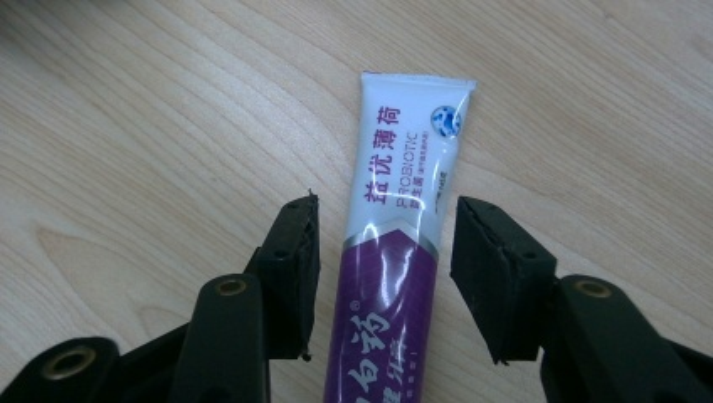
| distance the spot at (468, 150) to the spot at (591, 106) (mm) | 55 |
| straight-line distance the spot at (160, 91) to the spot at (385, 366) (mm) | 148 |
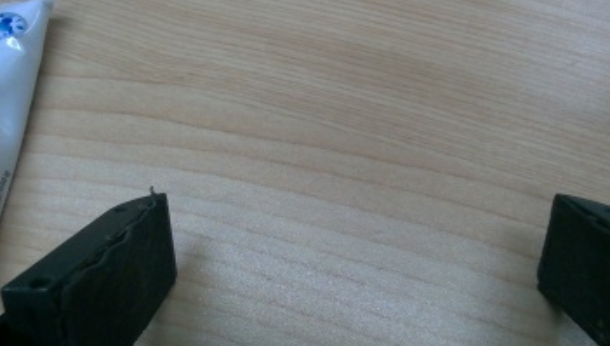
| distance the spot at (520, 329) to the spot at (553, 96) (mm) | 76 |
| straight-line distance the spot at (108, 101) to the spot at (205, 202) (mm) | 51 |
